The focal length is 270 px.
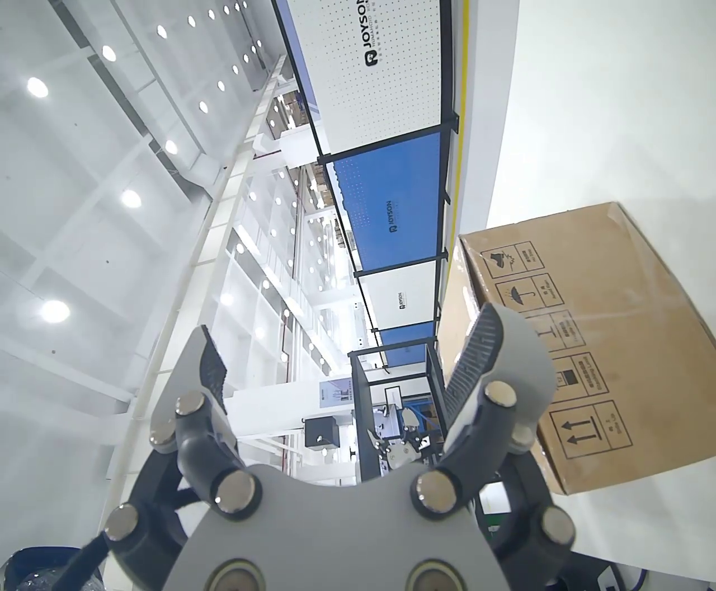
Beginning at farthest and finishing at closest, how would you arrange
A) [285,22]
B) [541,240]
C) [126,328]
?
[126,328] > [285,22] > [541,240]

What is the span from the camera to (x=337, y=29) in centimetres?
171.0

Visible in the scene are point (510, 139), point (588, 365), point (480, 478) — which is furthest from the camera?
point (510, 139)

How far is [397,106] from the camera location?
6.947 feet

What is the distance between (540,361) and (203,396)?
0.102 m

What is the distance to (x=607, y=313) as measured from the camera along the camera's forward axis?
21.2 centimetres

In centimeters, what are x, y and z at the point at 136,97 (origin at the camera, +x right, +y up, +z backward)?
(-309.9, 287.1, -363.9)

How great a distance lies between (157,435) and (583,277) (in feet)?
1.021

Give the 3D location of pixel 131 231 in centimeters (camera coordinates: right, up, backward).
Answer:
(-289.0, 83.1, -347.7)

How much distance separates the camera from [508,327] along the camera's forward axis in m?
0.085

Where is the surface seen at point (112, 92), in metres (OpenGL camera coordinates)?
(-3.281, 2.805, -3.402)

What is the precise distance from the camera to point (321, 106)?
6.898ft

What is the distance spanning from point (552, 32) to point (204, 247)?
4.656 meters

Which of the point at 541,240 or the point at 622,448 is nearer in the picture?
the point at 622,448

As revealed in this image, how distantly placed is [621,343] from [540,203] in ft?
0.840

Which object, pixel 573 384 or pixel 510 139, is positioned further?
pixel 510 139

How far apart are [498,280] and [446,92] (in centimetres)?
247.4

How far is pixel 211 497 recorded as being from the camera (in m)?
0.059

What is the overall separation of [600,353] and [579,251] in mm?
98

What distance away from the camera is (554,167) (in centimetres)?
33.0

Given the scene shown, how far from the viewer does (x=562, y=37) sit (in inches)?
9.90

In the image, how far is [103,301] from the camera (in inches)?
119.24

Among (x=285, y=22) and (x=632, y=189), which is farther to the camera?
(x=285, y=22)
